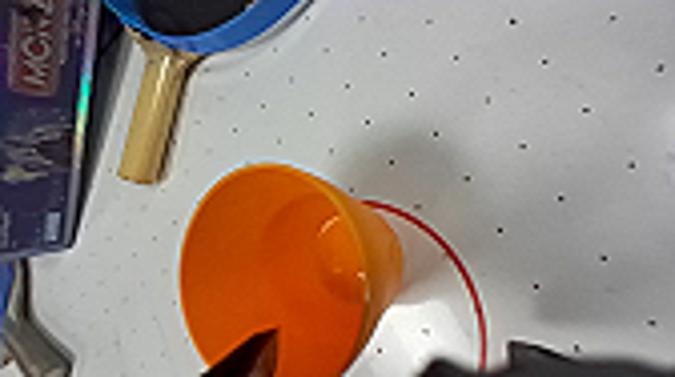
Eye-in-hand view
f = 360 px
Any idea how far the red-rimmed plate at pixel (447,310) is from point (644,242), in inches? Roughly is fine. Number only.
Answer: 3
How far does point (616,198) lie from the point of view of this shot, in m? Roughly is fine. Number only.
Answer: 0.13
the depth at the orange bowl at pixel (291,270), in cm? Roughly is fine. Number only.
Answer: 17
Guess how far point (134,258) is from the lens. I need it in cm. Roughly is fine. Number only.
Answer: 27
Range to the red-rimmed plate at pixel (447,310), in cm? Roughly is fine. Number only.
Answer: 16
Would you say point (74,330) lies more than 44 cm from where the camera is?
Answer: no
